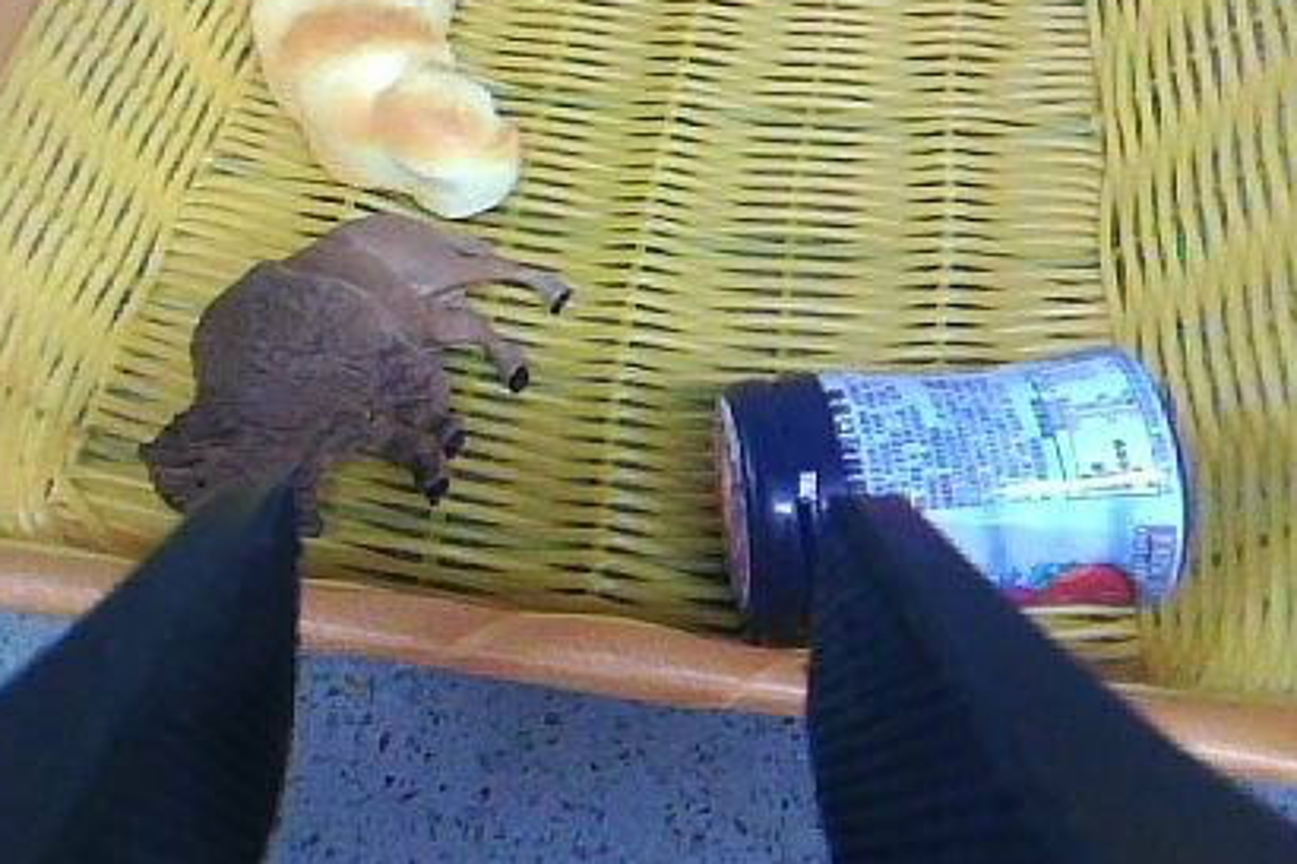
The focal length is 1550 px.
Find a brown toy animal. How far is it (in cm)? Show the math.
Location: (311, 352)
Endpoints: (204, 310), (459, 437)
Size in the image = sqrt((459 - 204)^2 + (437 - 310)^2) = 285 px
Actual size ≈ 6.1 cm
Distance = focal length * actual size / size in the image = 1550 * 6.1 / 285 = 33.2 cm
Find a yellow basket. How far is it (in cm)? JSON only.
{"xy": [1115, 118], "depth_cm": 38.3}
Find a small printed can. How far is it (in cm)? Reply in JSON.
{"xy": [1045, 463], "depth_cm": 27.9}
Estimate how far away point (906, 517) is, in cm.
10.6
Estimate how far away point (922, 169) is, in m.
0.382
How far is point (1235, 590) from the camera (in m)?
0.287
